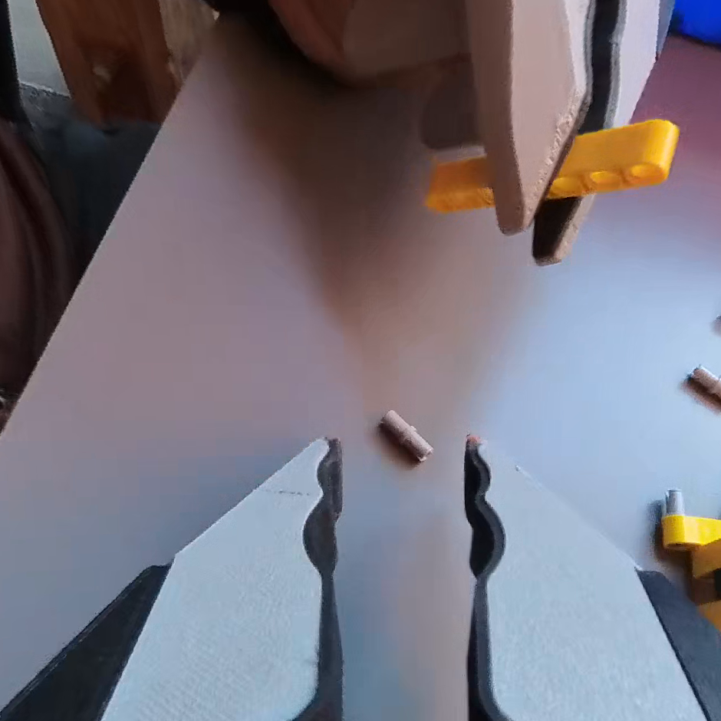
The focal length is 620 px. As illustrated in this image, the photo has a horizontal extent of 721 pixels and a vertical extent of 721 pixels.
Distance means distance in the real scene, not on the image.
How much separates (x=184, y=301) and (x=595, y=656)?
151 mm

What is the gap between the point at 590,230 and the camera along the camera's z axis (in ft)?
0.714

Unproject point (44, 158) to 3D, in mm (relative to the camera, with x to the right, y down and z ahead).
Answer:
(-177, -107, 403)

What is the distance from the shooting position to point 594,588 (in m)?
0.083

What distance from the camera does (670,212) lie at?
0.742ft

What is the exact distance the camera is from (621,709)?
0.206 feet

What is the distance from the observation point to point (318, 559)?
10.2 centimetres

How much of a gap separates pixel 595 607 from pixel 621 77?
0.369ft

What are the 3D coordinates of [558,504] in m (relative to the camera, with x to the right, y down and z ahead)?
(0.035, 0.026, 0.104)

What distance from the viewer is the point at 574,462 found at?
0.564 feet

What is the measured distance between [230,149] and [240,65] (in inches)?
1.49

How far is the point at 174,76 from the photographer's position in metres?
1.064

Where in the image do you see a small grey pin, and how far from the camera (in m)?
(405,436), 0.166 m

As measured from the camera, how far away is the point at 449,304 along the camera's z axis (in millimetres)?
197
